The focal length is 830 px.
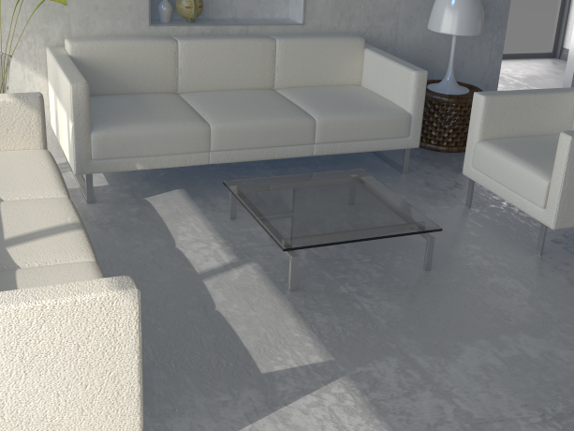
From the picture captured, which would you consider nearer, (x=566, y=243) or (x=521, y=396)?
(x=521, y=396)

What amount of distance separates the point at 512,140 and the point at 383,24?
57.6 inches

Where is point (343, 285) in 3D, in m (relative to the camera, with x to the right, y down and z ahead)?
(0.23, 0.29, 3.40)

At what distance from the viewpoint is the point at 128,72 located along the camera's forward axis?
4473 millimetres

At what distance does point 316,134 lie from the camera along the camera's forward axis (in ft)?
14.3

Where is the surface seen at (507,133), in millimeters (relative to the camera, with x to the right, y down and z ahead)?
(1125, -417, 4167)

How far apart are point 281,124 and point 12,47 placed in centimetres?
148

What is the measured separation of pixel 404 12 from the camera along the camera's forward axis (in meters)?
5.22

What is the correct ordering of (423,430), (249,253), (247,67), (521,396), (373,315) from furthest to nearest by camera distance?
(247,67) → (249,253) → (373,315) → (521,396) → (423,430)

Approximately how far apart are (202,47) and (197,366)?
7.46 feet

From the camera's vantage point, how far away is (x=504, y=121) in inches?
163

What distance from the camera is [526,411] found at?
2.64 meters

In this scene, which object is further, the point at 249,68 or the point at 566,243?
the point at 249,68

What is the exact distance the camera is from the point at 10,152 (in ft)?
11.7

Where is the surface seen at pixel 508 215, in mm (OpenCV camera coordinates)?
(1138, -3, 4196)

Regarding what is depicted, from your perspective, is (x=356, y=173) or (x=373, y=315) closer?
(x=373, y=315)

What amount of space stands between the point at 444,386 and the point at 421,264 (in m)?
0.93

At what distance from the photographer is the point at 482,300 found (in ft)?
10.9

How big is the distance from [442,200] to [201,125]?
4.28ft

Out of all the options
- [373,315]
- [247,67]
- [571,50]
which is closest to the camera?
[373,315]

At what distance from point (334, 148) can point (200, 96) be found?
78cm

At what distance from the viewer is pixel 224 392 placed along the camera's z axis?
106 inches

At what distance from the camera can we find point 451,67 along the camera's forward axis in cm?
509
